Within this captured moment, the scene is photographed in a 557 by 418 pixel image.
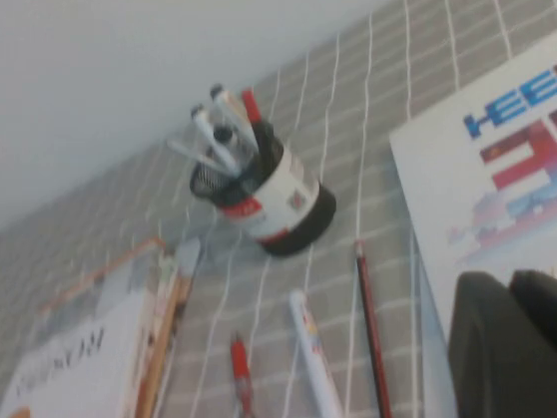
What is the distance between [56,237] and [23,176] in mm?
173

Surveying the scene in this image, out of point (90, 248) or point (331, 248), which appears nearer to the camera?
point (331, 248)

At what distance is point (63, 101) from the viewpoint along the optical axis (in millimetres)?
921

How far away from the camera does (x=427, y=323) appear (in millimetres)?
386

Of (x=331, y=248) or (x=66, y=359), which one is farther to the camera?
(x=66, y=359)

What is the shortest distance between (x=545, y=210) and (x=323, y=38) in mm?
507

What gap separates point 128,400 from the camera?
0.474 m

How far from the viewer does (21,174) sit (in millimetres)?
1039

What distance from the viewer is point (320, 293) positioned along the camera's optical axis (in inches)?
18.48

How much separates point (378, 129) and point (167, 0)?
0.379 m

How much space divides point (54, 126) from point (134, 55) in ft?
0.666

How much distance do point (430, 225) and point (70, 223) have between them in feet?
2.219

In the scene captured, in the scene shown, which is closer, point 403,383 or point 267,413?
point 403,383

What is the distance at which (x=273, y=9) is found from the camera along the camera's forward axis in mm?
788

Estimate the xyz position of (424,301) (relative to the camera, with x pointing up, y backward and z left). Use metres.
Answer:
(-0.061, -0.399, -0.096)

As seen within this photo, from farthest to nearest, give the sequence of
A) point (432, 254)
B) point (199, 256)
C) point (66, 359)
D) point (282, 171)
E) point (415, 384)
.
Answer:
1. point (199, 256)
2. point (66, 359)
3. point (282, 171)
4. point (432, 254)
5. point (415, 384)

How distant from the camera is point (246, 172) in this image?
0.488 metres

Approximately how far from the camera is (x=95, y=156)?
3.270 feet

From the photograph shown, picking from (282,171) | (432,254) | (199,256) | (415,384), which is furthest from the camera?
(199,256)

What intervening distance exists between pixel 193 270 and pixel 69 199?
50.6cm

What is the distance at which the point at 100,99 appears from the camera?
912 millimetres

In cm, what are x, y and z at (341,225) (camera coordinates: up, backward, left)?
(-1.4, -50.9, -5.3)

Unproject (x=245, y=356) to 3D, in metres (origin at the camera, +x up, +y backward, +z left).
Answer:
(-0.115, -0.470, 0.026)
